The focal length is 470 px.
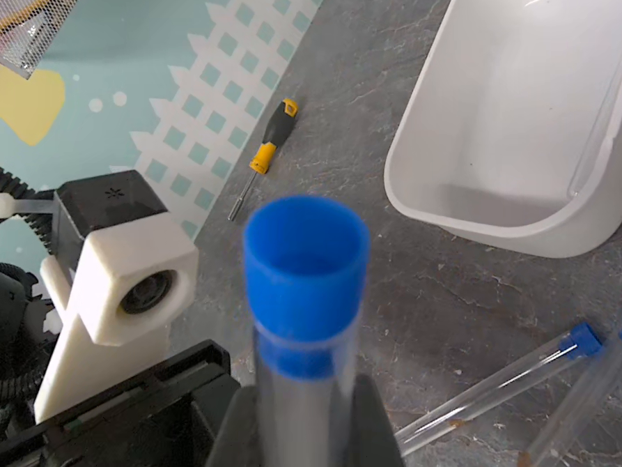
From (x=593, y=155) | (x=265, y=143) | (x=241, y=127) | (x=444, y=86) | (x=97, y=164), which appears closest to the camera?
(x=593, y=155)

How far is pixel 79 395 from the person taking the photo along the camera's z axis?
6.81 inches

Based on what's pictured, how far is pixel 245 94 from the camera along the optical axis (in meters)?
0.822

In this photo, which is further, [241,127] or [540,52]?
[241,127]

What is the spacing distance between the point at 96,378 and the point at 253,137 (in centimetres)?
62.9

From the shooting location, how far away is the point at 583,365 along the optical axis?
29.2 centimetres

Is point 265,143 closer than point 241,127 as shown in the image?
Yes

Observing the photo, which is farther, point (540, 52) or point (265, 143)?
point (265, 143)

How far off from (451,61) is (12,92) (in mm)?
601

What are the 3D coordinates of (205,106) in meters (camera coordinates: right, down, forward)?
(-0.185, -0.210, 0.789)

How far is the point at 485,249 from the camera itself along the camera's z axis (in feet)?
1.200

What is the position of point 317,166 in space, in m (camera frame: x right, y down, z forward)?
(0.007, -0.082, 0.581)

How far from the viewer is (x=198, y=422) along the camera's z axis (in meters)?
0.184

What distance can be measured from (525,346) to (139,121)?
2.091 feet

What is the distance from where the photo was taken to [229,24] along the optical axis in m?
0.774

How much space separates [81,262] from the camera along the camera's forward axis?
0.138m

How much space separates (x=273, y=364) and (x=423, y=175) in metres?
0.345

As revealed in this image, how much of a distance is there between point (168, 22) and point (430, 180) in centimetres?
54.4

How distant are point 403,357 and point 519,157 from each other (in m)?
0.171

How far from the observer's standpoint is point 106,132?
0.715 m

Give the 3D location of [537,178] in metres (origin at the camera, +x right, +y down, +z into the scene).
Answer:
(0.167, -0.040, 0.352)

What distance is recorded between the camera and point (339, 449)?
8.0 centimetres

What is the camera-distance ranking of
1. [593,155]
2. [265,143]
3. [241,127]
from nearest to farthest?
[593,155] → [265,143] → [241,127]
